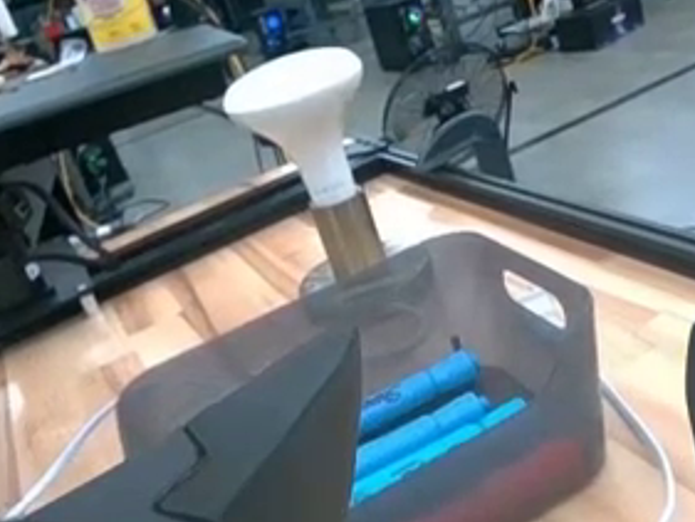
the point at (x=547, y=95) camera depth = 12.3 ft
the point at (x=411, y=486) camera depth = 1.0 ft
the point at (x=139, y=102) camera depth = 3.4 ft
